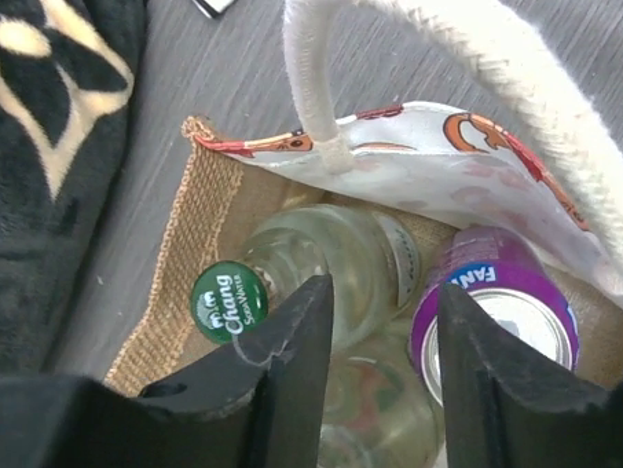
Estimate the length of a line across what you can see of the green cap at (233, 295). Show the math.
True size ≈ 2.4 cm
Edge pixels: (194, 319), (260, 279)
Apparent size = √((260 - 194)² + (319 - 279)²) = 77 px
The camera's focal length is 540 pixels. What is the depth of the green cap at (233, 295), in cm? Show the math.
Depth = focal length × true size / apparent size = 540 × 2.4 / 77 = 16.8 cm
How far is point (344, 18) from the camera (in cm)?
33.0
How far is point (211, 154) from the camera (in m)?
0.187
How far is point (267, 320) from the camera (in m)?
0.109
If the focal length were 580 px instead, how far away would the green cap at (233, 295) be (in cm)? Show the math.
Depth = focal length × true size / apparent size = 580 × 2.4 / 77 = 18.1 cm
